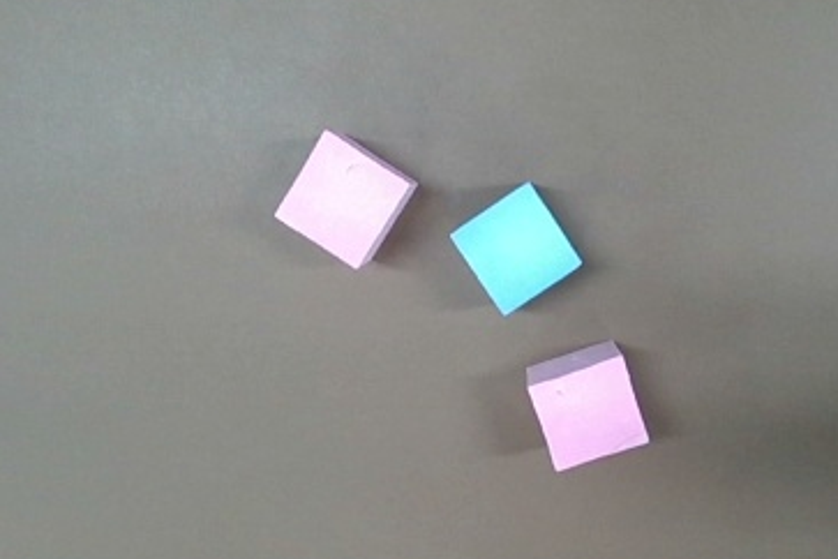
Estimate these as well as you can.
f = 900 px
**Which way should the gripper drift, right or left, to steer clear of the pink block near x=585, y=398?**
Left

**Pushing the pink block near x=585, y=398 leftward: does that bring it nearer the image centre?**
Yes

